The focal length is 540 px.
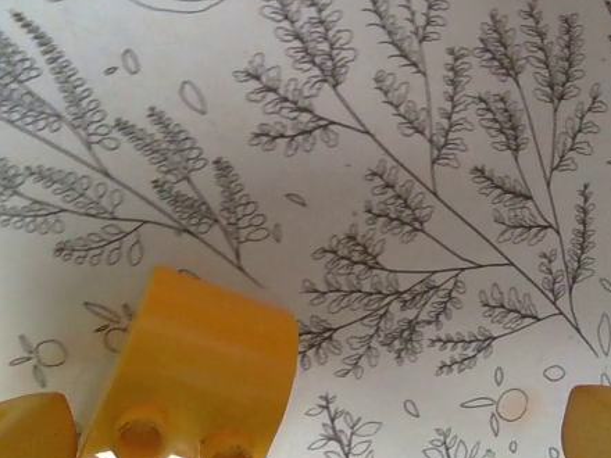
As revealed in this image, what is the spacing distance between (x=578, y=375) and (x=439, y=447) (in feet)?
0.137

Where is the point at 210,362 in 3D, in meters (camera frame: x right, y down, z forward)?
(-0.017, 0.024, 0.097)

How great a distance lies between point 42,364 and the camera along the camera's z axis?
0.356 feet

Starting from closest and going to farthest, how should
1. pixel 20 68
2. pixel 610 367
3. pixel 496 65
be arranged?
pixel 20 68, pixel 496 65, pixel 610 367

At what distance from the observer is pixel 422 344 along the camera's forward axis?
5.05 inches

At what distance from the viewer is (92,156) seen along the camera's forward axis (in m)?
0.104

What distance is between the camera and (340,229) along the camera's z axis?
0.388 feet

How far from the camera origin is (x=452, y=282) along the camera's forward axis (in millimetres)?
127

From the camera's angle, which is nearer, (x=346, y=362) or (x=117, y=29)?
(x=117, y=29)

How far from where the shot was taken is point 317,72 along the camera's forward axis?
0.111 m

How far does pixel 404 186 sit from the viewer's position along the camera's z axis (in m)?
0.120

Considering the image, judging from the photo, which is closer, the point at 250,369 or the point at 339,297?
the point at 250,369

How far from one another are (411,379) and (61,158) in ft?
0.297

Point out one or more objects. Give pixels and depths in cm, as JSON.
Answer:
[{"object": "bench", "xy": [421, 86], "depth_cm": 11.7}, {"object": "orange-yellow brick", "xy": [192, 419], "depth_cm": 9.8}]

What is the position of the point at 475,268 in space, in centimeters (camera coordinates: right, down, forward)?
(4.0, 0.9, 12.8)

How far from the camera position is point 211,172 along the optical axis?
0.360 ft

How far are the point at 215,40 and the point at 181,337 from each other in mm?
57

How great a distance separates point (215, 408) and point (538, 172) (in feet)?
0.294
